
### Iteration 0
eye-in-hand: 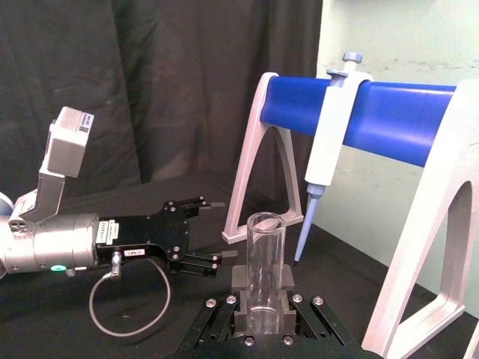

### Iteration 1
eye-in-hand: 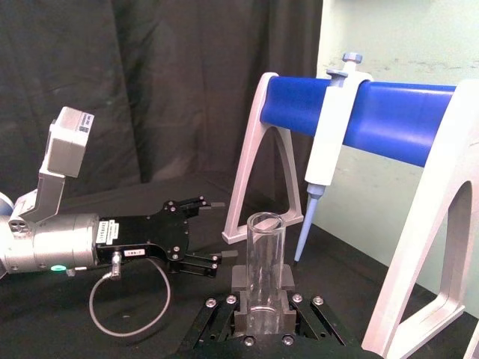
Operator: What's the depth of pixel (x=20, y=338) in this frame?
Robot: 33 cm
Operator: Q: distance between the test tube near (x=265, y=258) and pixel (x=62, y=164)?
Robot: 18 cm
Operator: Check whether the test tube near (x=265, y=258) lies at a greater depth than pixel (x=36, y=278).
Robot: No
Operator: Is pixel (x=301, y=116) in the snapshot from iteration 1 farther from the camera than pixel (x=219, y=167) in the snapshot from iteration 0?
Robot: No
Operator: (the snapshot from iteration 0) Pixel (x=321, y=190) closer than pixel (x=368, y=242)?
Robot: Yes
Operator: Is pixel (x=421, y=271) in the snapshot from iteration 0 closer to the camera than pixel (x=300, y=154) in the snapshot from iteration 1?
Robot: Yes
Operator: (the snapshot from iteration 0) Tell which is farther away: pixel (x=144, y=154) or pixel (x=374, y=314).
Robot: Pixel (x=144, y=154)
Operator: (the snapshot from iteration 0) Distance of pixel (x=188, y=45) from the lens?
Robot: 69 cm
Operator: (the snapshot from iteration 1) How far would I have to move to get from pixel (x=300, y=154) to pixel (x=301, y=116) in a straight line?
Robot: 51 cm
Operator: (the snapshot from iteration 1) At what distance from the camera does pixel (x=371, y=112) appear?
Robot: 29 cm
